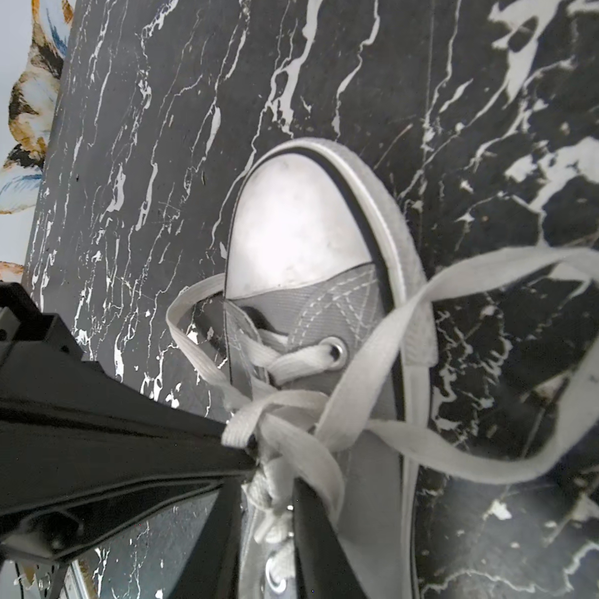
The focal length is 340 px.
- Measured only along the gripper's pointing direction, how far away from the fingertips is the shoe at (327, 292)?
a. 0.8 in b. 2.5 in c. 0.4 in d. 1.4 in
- d
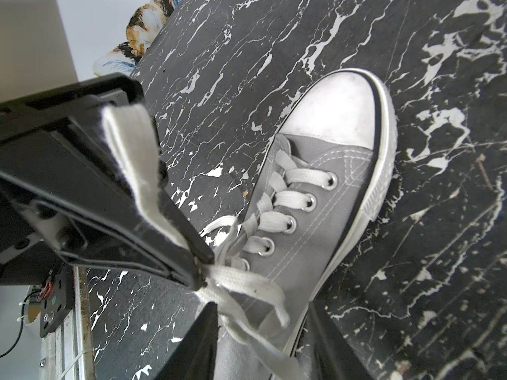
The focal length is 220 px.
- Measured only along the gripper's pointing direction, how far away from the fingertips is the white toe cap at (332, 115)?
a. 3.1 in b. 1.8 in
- a
